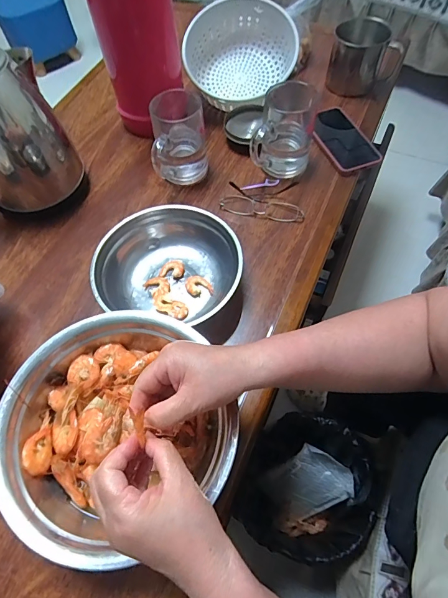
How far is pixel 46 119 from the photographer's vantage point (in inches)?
21.72

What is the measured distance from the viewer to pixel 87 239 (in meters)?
0.587

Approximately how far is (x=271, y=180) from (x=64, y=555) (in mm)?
583

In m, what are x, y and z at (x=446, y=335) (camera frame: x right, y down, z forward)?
(0.198, 0.034, 0.326)

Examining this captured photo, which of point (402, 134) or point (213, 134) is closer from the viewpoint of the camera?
point (213, 134)

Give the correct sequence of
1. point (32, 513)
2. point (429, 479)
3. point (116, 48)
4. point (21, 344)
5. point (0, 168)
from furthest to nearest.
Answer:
point (116, 48), point (0, 168), point (21, 344), point (32, 513), point (429, 479)

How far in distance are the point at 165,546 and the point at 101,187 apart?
57.4cm

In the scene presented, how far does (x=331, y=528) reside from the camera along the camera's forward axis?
65.2cm

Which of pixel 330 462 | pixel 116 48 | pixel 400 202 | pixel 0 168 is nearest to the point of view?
pixel 0 168

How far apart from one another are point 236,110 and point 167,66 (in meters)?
0.141

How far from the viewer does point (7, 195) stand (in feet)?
1.884

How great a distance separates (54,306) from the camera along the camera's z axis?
0.529 meters

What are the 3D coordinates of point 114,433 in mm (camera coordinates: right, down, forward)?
(-120, 148, 386)

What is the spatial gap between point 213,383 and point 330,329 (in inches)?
5.26

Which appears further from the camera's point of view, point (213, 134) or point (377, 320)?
point (213, 134)

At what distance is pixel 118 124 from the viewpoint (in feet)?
2.379

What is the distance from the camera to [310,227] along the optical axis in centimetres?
57.9

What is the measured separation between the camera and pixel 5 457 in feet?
1.159

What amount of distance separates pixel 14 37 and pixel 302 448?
79.62 inches

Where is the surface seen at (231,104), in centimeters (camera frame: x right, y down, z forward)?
(1.2, -35.0, 68.5)

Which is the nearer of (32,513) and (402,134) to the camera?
(32,513)

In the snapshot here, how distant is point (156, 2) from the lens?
0.584 m

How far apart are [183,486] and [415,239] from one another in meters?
1.145
